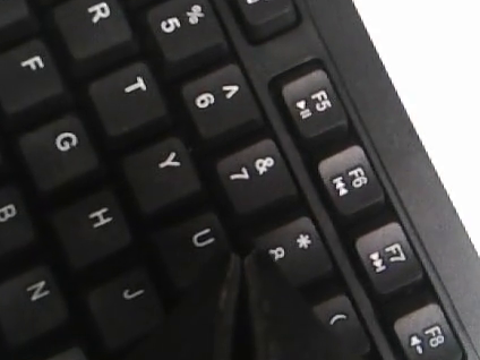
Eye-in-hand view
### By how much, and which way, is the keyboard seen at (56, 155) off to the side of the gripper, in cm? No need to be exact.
left: 4 cm

